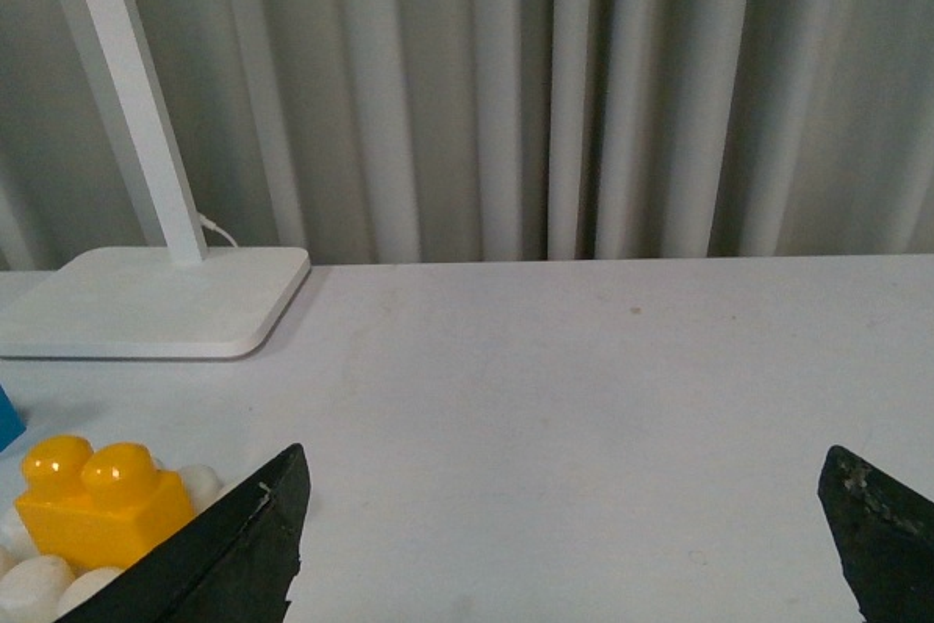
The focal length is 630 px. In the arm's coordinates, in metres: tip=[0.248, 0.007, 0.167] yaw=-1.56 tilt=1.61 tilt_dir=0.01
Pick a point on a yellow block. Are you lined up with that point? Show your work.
Yellow block: at (96, 509)
Spot straight below the gripper: below the image
Gap right in the image ≈ -0.172 m
Gap up in the image ≈ 0.104 m
Image right, in the arm's axes = (cos(yaw), sin(yaw)) = (cos(-1.56), sin(-1.56)) = (0.011, -1.000)
Image up, in the arm's axes = (-sin(yaw), cos(yaw)) = (1.000, 0.011)
Move = gap right × image right + gap up × image up = -0.172 × (0.011, -1.000) + 0.104 × (1.000, 0.011) = (0.102, 0.173) m
Target = tip + move = (0.248, 0.007) + (0.102, 0.173) = (0.350, 0.180) m
Distance to move = √(0.102² + 0.173²) = 0.201 m
Lined up (within 0.02 m)? 0.201 ≥ 0.02, so no
